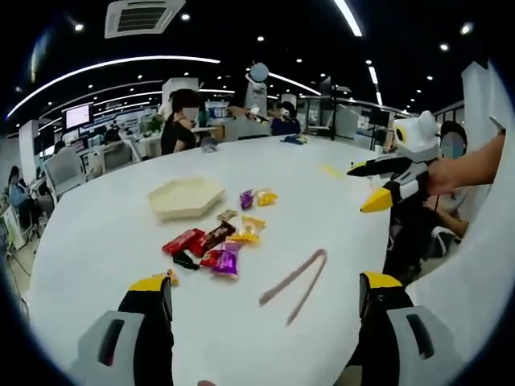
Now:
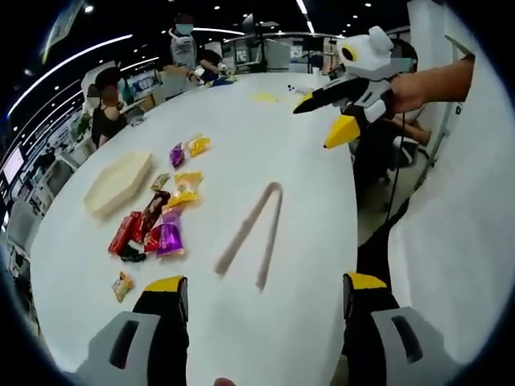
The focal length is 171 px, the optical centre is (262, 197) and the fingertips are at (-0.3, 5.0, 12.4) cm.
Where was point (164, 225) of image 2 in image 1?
[225, 251]
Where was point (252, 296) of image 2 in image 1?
[282, 328]
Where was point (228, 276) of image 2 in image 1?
[266, 307]
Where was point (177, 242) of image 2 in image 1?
[233, 268]
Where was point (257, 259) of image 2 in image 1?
[293, 302]
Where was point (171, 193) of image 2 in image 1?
[237, 229]
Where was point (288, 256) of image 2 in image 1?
[317, 307]
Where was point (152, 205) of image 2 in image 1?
[217, 231]
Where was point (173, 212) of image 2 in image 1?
[235, 244]
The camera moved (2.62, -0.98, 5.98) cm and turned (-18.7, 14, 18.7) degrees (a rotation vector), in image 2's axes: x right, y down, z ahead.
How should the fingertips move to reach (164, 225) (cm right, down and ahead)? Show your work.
Match in image 1: (225, 251)
Lens distortion: too large to triangulate
Estimated depth ~ 19.5 cm
Right of the camera ~ -12.8 cm
Down from the camera ~ 3.6 cm
From the fingertips = (right, down, depth) - fingertips = (-12.8, 3.6, 19.5) - (-0.3, 5.0, 12.4) = (-12.5, -1.4, 7.1) cm
Between the fingers? no
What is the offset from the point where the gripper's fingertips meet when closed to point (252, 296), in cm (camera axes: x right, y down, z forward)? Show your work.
Match in image 1: (282, 328)
Lens distortion: too large to triangulate
Estimated depth ~ 14.8 cm
Right of the camera ~ -1.0 cm
Down from the camera ~ 9.7 cm
From the fingertips = (right, down, depth) - fingertips = (-1.0, 9.7, 14.8) - (-0.3, 5.0, 12.4) = (-0.7, 4.7, 2.4) cm
Between the fingers? no
